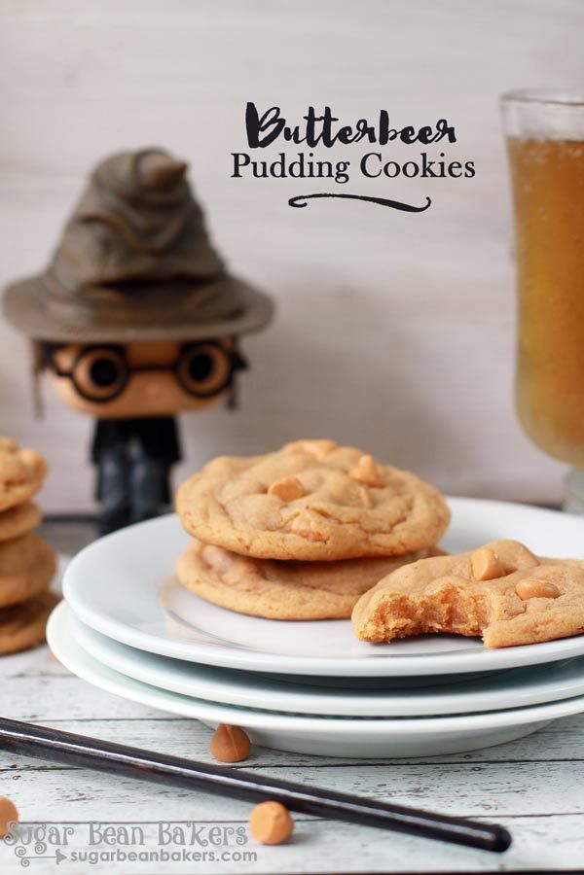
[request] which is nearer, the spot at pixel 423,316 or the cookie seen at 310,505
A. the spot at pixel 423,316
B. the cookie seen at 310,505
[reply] B
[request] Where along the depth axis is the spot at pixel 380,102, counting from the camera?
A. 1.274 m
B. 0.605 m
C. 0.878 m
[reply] B
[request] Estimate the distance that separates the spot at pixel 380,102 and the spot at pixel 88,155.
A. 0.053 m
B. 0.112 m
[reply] B
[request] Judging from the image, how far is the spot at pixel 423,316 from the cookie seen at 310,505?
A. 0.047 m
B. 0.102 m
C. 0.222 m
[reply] C
